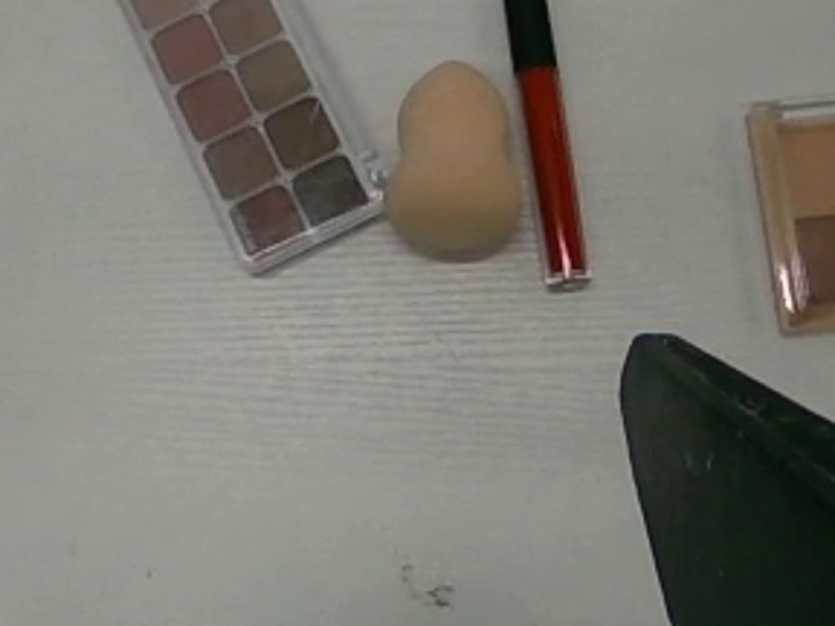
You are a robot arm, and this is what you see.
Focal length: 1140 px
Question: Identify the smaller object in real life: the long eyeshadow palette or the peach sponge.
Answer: The peach sponge

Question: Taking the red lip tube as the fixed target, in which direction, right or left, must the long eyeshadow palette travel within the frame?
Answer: Right

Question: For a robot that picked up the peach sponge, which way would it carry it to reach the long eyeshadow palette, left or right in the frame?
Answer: Left

